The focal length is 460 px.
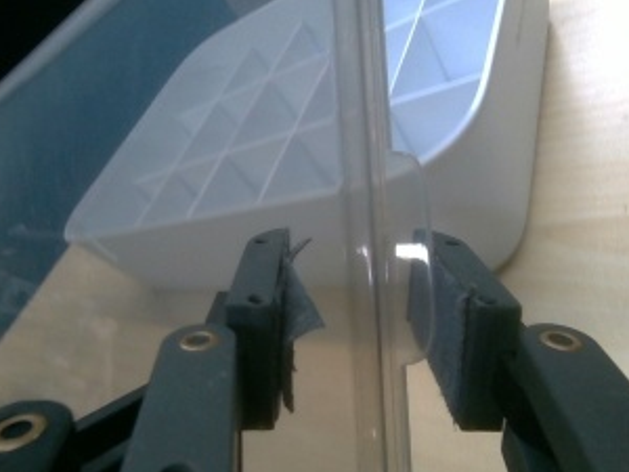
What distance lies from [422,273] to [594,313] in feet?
0.386

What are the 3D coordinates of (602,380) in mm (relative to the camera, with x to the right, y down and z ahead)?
(39, 20, 62)

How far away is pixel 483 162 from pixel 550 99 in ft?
0.382

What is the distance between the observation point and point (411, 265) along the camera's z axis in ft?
0.307

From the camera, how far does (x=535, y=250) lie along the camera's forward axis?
0.654ft

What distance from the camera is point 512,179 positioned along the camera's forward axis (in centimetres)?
18.6

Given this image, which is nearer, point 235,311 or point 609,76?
point 235,311

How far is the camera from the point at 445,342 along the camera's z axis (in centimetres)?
8.3

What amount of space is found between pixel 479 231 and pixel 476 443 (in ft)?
0.263

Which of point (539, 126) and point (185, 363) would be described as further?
point (539, 126)

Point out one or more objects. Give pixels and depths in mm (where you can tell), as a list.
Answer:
- lid (76, 162)
- box (495, 162): 170 mm

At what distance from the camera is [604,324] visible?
0.551ft

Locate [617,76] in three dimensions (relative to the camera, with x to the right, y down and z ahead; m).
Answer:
(0.152, -0.080, 0.229)

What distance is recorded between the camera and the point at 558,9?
0.934 ft

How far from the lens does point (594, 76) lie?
237 millimetres

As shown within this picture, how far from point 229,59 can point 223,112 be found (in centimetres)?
2.4

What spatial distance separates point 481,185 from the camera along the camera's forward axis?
167 mm

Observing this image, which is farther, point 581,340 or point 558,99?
point 558,99
